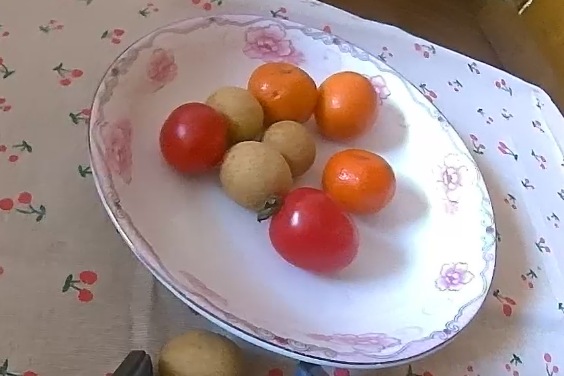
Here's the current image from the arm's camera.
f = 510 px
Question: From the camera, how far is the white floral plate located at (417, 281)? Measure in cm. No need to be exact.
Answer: I'd say 21 cm.

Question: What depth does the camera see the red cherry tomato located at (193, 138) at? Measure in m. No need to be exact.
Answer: The red cherry tomato located at (193, 138) sits about 0.19 m away.

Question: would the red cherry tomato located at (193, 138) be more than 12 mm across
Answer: Yep.

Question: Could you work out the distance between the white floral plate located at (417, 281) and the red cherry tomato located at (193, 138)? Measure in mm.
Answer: Looks like 112 mm.

